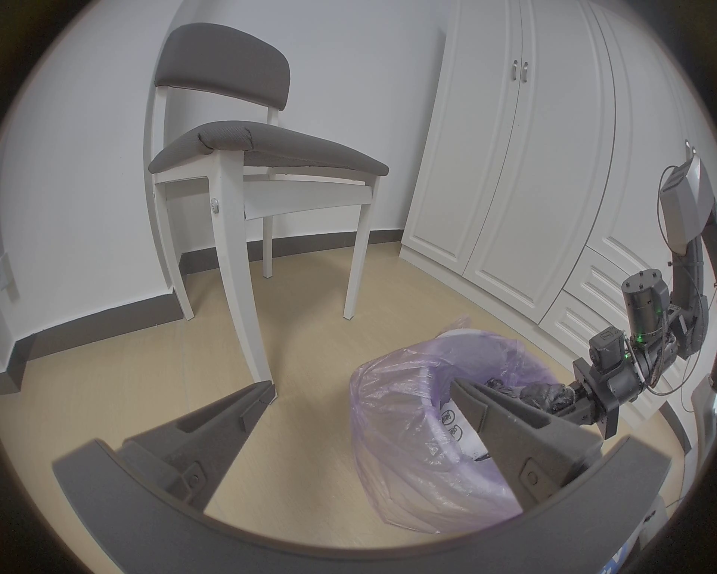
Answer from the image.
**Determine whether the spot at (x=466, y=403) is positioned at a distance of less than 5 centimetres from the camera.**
nope

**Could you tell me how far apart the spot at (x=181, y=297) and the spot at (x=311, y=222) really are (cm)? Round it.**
65

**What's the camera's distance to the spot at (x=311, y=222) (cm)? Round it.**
90

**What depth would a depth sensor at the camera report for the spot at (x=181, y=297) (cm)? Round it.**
42

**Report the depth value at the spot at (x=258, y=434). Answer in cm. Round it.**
28

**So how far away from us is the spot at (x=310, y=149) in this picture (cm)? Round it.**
17

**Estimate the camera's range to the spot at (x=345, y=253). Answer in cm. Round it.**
104

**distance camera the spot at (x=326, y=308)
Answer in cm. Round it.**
63

